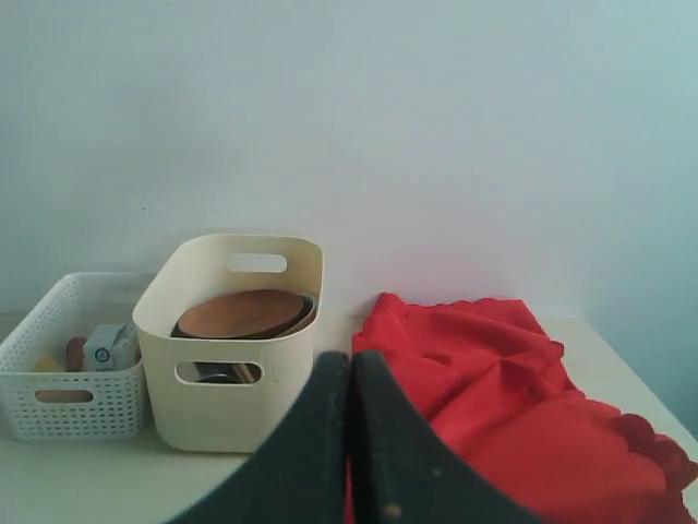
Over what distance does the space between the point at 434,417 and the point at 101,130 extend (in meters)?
0.520

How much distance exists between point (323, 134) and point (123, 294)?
336 millimetres

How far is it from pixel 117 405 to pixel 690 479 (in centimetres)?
51.7

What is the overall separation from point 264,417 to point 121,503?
142mm

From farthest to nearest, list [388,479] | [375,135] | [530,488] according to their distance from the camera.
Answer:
1. [375,135]
2. [530,488]
3. [388,479]

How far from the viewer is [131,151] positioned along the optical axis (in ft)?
2.254

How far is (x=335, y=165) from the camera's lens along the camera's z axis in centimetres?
70.4

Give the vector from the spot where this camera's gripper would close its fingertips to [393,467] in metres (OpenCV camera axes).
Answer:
(0.005, -0.003, -0.047)

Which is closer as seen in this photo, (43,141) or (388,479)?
(388,479)

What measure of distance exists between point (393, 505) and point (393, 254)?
0.701 m

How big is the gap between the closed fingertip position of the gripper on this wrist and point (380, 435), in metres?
0.038

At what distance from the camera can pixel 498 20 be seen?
2.086ft

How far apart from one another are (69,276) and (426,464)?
72.1 cm

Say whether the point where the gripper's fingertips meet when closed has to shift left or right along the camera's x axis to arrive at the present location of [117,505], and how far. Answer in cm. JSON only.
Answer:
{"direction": "left", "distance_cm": 20.6}

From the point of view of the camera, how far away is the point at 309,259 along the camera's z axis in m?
0.686

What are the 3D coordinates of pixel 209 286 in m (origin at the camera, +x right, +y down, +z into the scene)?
(-0.182, 0.061, 0.715)

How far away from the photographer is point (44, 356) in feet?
2.042

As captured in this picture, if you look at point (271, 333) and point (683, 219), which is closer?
point (271, 333)

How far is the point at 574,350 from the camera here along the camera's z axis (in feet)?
2.416

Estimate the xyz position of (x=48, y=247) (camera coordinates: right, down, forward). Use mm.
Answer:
(-405, 9, 737)

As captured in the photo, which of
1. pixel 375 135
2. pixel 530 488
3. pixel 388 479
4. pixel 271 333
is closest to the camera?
pixel 388 479

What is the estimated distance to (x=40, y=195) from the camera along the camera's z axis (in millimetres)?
707

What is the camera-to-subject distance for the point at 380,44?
64.3 cm

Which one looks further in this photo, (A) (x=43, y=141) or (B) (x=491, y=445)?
(A) (x=43, y=141)

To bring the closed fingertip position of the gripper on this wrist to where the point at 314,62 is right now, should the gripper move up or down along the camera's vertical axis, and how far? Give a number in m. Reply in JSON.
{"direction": "up", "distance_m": 0.247}

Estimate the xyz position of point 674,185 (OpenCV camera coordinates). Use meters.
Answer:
(0.442, -0.075, 0.733)

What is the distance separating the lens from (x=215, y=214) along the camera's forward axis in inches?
28.63
